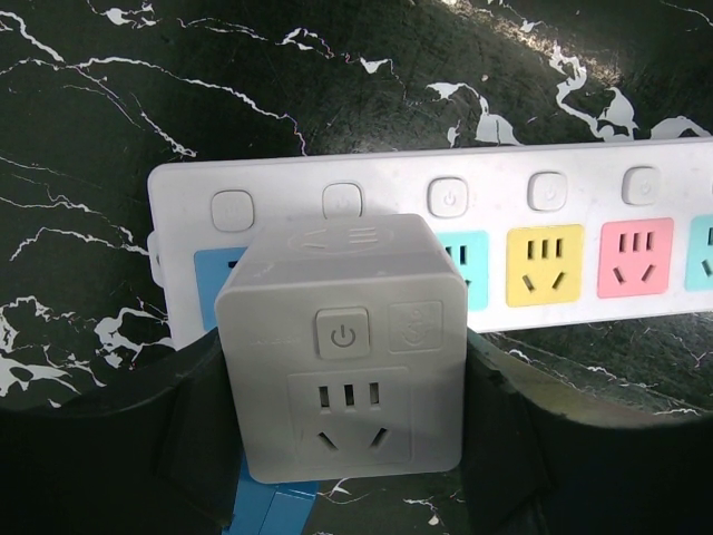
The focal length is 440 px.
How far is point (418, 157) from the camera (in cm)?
16.7
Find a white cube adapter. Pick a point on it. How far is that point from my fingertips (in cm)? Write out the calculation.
Where the fingertips would meet: at (352, 328), depth ≈ 14.9 cm
White cube adapter: at (340, 347), depth ≈ 10.2 cm
Forward = object depth − fingertip depth = 10.2 − 14.9 = -4.7 cm
Right of the fingertips ≈ -0.2 cm
Down from the fingertips ≈ -0.2 cm
Distance = √(forward² + right² + down²) = √((-4.7)² + (-0.2)² + (-0.2)²) = 4.7 cm
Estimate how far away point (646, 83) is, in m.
0.202
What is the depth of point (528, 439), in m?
0.084
